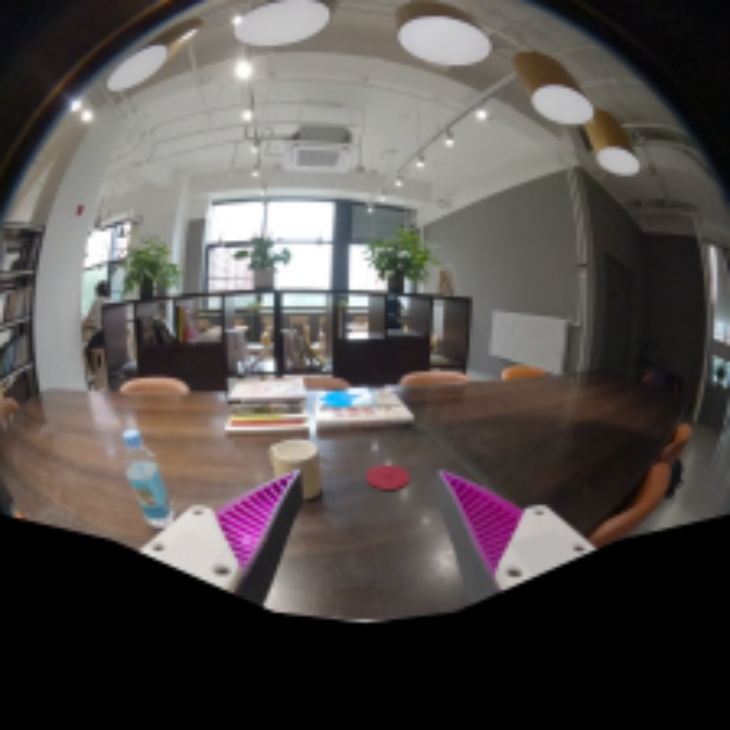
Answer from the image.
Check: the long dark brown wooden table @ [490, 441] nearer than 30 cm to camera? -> No
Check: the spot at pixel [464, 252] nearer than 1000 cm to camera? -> Yes
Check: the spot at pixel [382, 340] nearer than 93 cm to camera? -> No
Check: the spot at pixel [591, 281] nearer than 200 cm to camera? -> No
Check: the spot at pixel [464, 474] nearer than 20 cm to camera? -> No
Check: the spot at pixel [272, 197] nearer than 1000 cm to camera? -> Yes
